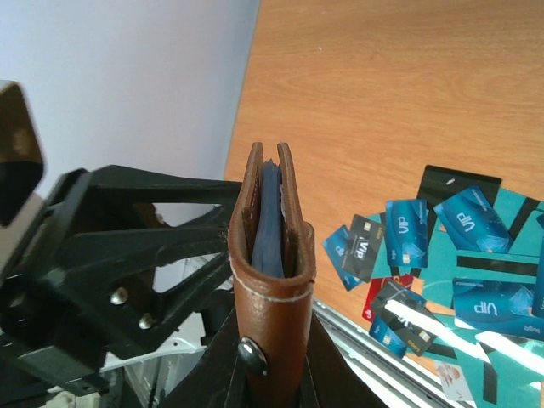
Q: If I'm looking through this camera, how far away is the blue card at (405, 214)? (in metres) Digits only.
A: 0.430
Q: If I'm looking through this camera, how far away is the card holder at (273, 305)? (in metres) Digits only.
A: 0.048
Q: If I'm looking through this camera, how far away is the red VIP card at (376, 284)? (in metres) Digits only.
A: 0.455
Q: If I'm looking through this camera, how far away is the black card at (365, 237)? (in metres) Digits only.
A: 0.471
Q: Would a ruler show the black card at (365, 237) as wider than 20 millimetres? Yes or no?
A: yes
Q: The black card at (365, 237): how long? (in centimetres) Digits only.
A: 8.4
